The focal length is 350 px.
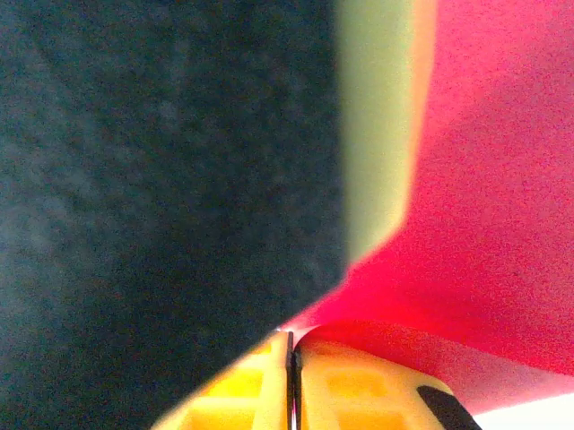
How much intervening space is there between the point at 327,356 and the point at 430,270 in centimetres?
3.1

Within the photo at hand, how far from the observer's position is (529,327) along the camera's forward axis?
0.238 feet

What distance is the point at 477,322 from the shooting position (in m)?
0.08

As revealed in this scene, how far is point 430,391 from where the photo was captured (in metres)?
0.06

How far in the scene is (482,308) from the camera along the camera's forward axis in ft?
0.25

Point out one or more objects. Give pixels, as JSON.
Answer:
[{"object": "blurred dark mass", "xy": [162, 179]}]

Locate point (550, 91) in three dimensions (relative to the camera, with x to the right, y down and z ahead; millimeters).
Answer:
(46, -22, 61)

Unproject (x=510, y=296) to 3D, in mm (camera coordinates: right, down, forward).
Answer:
(47, 16, 74)

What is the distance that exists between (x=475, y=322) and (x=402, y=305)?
0.02 metres

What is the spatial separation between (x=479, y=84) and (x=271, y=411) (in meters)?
0.07

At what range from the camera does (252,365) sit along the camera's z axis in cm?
7.1

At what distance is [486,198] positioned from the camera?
0.07 m

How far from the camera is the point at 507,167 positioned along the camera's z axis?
0.07 m

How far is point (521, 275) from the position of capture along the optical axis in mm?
72

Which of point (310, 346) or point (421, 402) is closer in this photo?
point (421, 402)

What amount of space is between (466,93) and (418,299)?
0.149ft
